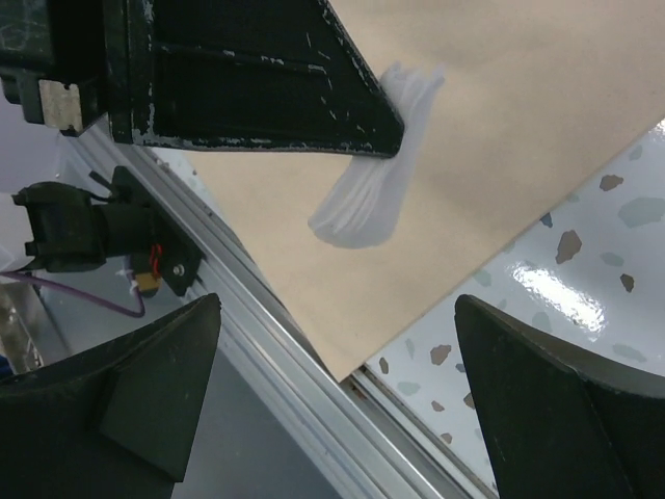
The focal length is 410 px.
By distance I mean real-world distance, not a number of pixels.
Query: how far apart point (287, 361) and point (358, 422)
Result: approx. 3.6 inches
Query: i need the depth for point (358, 422)
Result: approx. 13.9 inches
Query: How far back from the lens is point (190, 190)?
Result: approx. 18.3 inches
